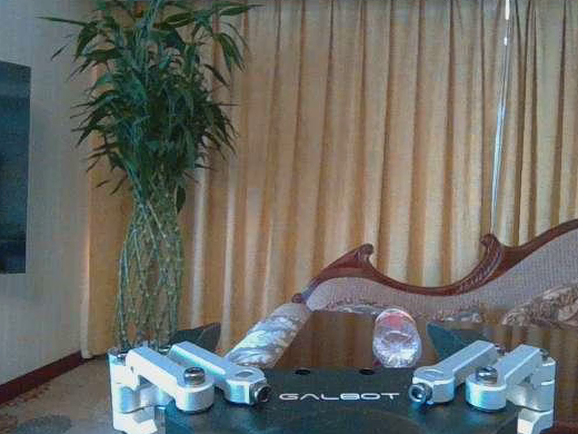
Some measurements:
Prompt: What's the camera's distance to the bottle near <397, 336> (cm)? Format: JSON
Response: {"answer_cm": 58.7}

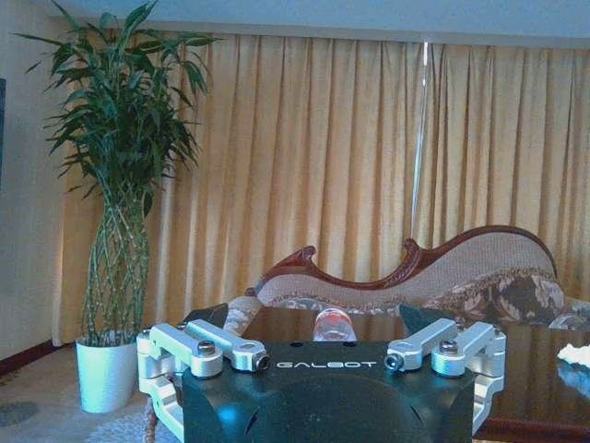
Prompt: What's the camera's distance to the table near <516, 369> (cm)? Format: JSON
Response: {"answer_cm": 56.3}

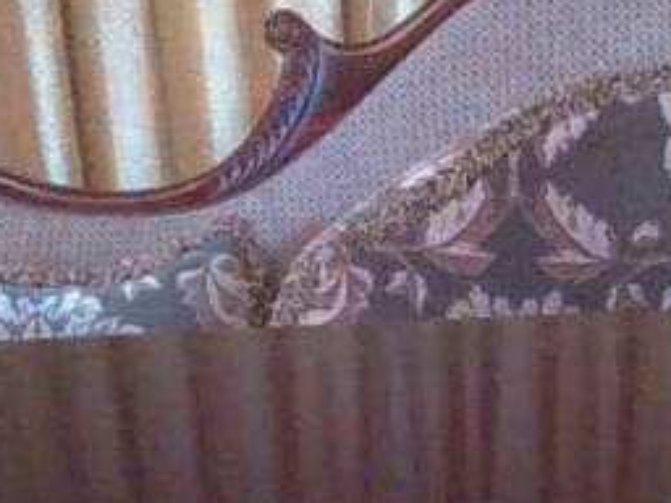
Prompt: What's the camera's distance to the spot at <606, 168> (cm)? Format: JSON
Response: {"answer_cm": 136.6}

